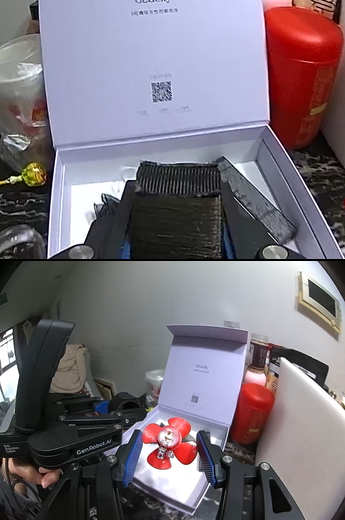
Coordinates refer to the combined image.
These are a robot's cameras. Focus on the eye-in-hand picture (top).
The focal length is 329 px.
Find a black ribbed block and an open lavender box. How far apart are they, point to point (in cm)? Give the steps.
Black ribbed block: pixel (176, 225), depth: about 8.6 cm
Open lavender box: pixel (304, 204), depth: about 27.1 cm
Difference in the image plane: about 13.0 cm
Depth difference = 27.1 - 8.6 = 18.5 cm
Total distance = sqrt(difference in the image plane^2 + depth difference^2) = sqrt(13.0^2 + 18.5^2) = 22.6 cm
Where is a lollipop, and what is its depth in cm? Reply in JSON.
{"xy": [26, 174], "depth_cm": 33.3}
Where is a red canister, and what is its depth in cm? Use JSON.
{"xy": [301, 75], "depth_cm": 32.2}
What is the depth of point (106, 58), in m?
0.306
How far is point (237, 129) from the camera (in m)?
0.339
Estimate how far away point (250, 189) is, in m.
0.317
